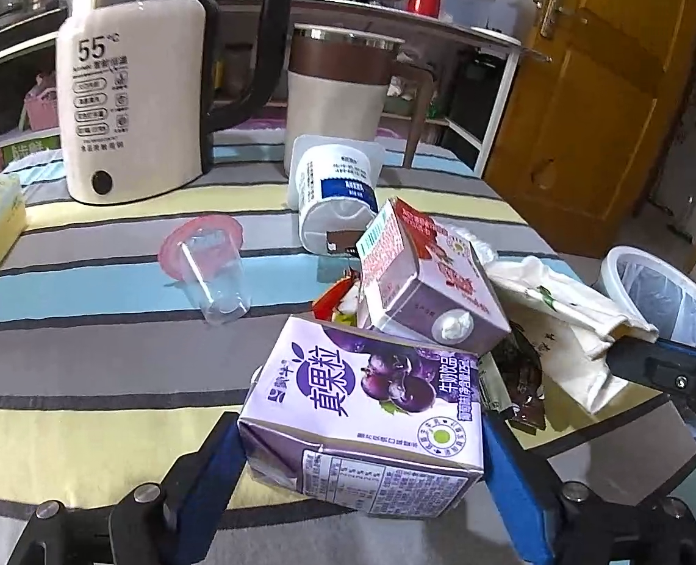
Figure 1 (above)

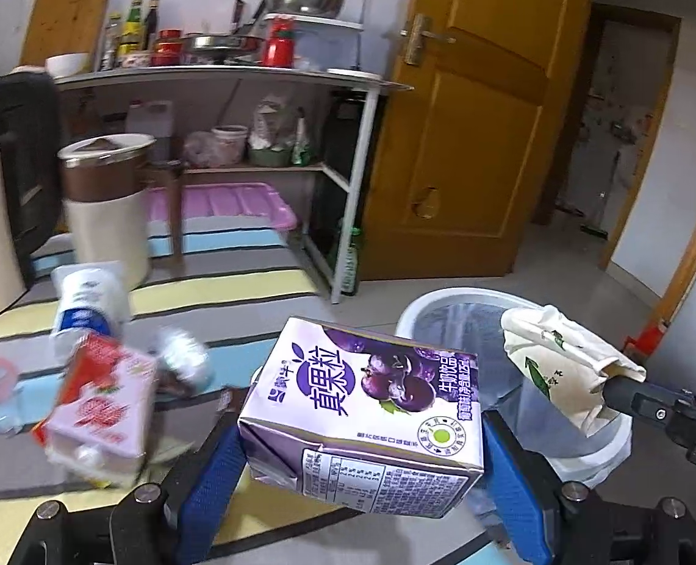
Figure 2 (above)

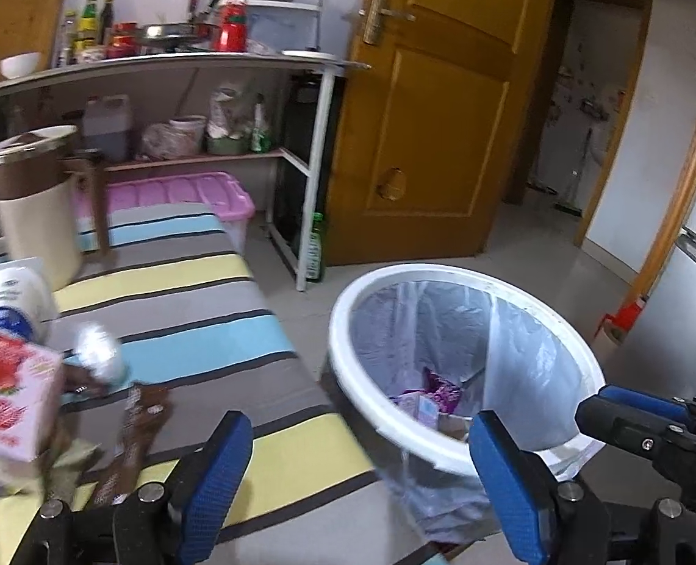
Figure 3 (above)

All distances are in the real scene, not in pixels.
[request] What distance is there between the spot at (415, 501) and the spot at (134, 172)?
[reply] Going straight from the spot at (415, 501) to the spot at (134, 172) covers 48.3 inches.
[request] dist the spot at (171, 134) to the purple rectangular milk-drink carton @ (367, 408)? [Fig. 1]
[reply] As the crow flies, the spot at (171, 134) to the purple rectangular milk-drink carton @ (367, 408) is 10.2 inches.
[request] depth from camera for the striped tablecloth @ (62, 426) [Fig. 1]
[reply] As far as I can tell, the striped tablecloth @ (62, 426) is 4.5 inches from the camera.
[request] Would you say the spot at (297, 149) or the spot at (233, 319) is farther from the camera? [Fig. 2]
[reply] Of the two, the spot at (297, 149) and the spot at (233, 319), the farther is the spot at (297, 149).
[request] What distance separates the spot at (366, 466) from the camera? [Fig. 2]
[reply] The scene depth at the spot at (366, 466) is 3.7 inches.
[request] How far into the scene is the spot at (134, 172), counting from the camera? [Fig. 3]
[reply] As far as I can tell, the spot at (134, 172) is 41.2 inches from the camera.
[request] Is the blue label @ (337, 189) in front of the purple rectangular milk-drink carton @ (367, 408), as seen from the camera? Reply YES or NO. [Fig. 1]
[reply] NO.
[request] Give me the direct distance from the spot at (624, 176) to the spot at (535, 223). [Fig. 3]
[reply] Between the spot at (624, 176) and the spot at (535, 223), the distance is 31.3 inches.
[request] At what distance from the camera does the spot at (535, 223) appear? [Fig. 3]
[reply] The range from the camera to the spot at (535, 223) is 98.3 inches.
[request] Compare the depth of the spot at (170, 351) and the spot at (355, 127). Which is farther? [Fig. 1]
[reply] When the spot at (170, 351) and the spot at (355, 127) are compared by camera distance, the farther is the spot at (355, 127).
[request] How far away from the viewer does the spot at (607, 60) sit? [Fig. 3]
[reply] Seen from the camera, the spot at (607, 60) lies at a depth of 89.8 inches.
